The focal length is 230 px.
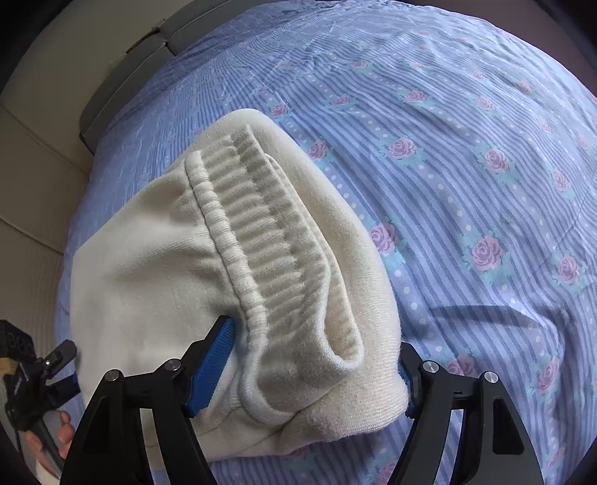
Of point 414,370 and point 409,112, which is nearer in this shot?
point 414,370

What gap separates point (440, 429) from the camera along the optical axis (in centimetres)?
4.2

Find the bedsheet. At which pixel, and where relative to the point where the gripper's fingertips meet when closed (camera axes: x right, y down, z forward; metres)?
(466, 187), offset (0.092, -0.075, -0.028)

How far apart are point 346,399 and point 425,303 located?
55mm

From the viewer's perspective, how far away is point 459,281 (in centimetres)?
8.9

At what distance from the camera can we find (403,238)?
10.7 cm

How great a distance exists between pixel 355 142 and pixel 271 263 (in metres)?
0.097

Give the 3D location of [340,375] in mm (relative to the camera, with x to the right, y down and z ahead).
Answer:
(15, 45, 77)

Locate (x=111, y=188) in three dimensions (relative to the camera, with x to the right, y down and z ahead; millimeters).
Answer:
(-394, -139, 340)

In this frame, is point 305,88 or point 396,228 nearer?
point 396,228

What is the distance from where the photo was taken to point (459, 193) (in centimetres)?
10.1

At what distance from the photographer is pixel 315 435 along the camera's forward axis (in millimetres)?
73

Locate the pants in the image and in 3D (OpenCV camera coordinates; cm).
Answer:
(149, 283), at (-10.3, 1.9, 13.0)

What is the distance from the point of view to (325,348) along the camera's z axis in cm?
7.9

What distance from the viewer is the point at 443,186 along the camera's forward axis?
106mm

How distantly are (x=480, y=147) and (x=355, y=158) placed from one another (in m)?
0.088

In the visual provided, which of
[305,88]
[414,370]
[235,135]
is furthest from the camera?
[305,88]

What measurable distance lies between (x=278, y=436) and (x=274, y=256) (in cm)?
9.2

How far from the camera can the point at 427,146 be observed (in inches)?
4.67
